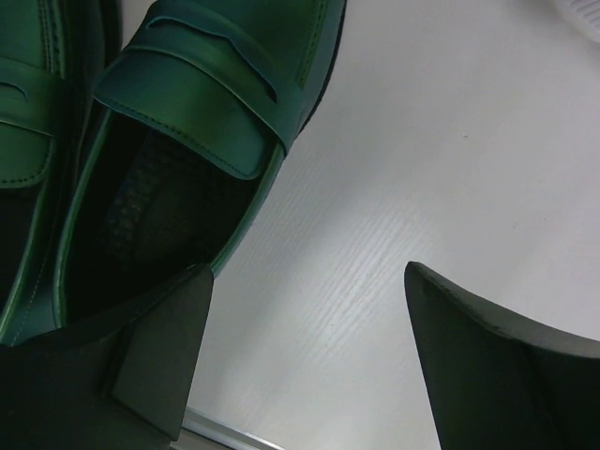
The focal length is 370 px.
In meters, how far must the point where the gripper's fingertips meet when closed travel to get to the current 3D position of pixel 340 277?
0.14

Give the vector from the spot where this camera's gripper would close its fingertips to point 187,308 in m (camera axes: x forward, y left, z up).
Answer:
(-0.028, 0.040, -0.009)

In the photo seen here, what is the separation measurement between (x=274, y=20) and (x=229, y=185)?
0.08m

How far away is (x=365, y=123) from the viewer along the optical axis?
0.841 ft

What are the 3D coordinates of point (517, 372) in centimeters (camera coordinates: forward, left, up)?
(6.9, -4.1, -2.8)

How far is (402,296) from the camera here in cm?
29.9

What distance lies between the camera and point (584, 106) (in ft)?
0.89

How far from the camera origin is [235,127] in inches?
6.34

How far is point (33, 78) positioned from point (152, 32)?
0.207ft

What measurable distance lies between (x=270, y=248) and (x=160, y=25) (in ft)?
0.53

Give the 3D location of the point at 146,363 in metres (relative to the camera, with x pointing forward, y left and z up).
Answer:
(0.093, 0.040, -0.035)

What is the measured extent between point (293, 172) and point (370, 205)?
63 mm

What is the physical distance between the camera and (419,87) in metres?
0.25

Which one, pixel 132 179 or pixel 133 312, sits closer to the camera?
pixel 133 312

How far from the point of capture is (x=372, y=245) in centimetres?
28.3

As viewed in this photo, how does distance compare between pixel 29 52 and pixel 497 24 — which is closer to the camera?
pixel 29 52

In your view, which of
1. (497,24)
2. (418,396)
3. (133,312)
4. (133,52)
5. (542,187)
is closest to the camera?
(133,312)

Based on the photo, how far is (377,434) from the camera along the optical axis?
33.6 cm

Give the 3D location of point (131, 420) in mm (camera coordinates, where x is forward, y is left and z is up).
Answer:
(85, 41, -46)

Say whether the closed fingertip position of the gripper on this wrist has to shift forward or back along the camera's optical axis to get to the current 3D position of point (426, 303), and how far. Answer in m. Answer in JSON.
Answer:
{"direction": "back", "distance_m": 0.026}

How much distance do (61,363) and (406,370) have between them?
307mm

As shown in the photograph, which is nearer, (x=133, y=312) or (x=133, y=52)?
(x=133, y=312)

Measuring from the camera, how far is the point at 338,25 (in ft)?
0.76

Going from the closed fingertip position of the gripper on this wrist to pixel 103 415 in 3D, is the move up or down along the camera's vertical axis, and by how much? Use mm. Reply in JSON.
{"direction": "down", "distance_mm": 20}

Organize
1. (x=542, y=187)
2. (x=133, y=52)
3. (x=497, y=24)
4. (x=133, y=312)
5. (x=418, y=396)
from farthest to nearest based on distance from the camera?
1. (x=418, y=396)
2. (x=542, y=187)
3. (x=497, y=24)
4. (x=133, y=52)
5. (x=133, y=312)

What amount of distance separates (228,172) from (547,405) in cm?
13.6

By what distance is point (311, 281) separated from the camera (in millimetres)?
285
